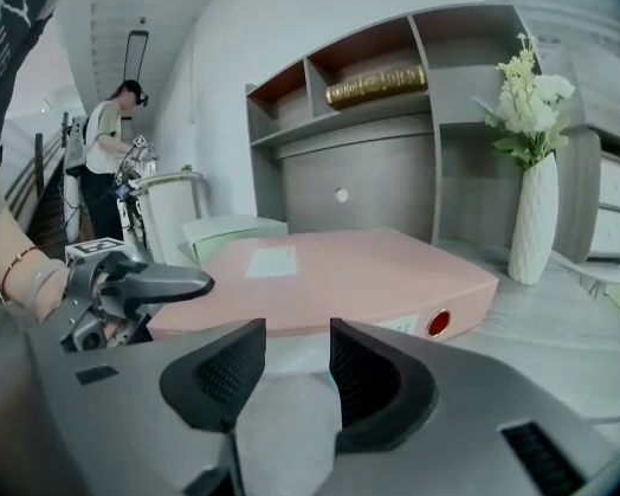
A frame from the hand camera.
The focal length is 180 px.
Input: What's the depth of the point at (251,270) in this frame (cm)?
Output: roughly 17.7 cm
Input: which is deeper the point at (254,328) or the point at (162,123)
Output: the point at (162,123)
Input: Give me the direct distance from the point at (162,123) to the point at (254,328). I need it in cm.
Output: roughly 339.2 cm
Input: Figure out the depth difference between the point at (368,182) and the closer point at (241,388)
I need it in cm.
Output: roughly 44.4 cm
